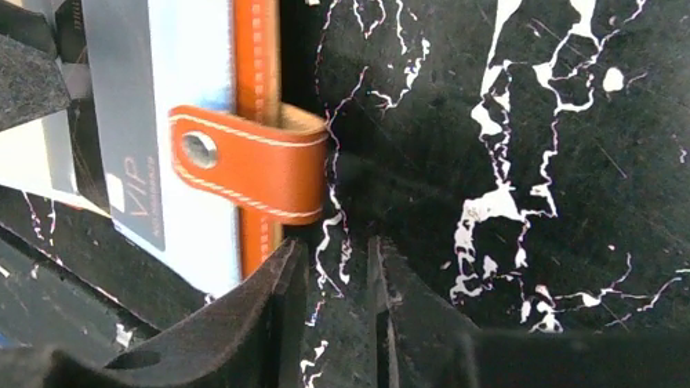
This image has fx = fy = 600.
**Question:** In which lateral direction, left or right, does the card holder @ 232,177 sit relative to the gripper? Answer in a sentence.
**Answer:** To grasp the card holder @ 232,177, the jaws have to slide left.

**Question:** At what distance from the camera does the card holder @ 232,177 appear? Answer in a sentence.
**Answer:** Along the camera's viewing axis, the card holder @ 232,177 is 144 millimeters out.

